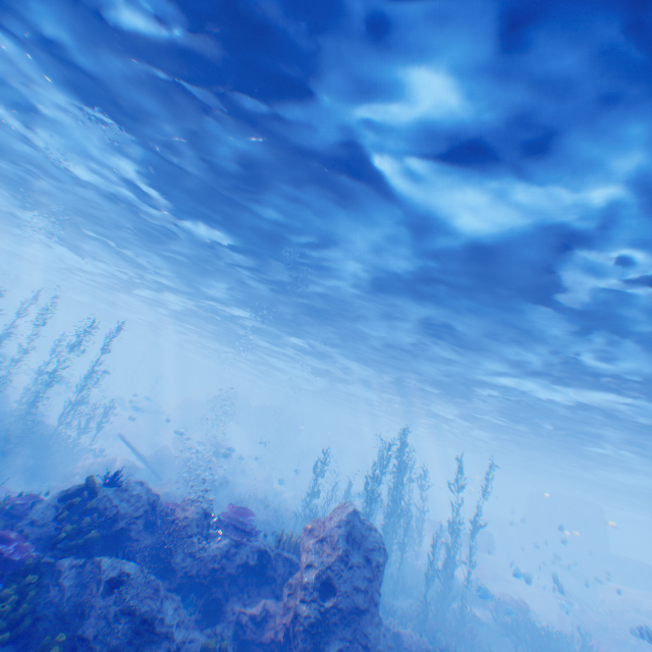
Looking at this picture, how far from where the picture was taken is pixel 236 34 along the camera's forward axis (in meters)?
6.73

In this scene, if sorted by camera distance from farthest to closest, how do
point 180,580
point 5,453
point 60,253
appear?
point 60,253, point 5,453, point 180,580

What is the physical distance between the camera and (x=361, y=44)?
6141 millimetres

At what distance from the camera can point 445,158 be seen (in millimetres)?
7629

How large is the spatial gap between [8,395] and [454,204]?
121ft

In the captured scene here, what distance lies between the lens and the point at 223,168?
10.6 metres

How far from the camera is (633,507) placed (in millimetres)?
42906

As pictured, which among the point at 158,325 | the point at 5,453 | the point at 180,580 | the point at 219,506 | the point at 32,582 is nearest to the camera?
the point at 32,582

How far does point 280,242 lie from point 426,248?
5.95m

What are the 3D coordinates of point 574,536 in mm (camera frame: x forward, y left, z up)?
(38562, -29344, -24885)

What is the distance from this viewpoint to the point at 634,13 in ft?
15.3

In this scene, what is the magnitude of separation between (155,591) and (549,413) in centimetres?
2297

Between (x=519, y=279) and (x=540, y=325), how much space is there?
10.2 ft

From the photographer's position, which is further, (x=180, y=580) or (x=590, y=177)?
(x=180, y=580)

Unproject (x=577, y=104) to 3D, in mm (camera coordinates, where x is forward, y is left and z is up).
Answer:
(5840, -4499, 3969)

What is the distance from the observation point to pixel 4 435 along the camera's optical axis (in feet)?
57.9

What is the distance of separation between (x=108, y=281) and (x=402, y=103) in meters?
31.2

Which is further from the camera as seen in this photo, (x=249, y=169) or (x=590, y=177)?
(x=249, y=169)

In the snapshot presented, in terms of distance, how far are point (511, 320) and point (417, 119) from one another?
8.92m

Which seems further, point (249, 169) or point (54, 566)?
point (249, 169)

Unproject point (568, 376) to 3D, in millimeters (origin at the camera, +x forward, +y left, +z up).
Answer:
(15445, -11512, -2389)

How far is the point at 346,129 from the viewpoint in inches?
309

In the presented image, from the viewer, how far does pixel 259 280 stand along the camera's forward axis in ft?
58.2
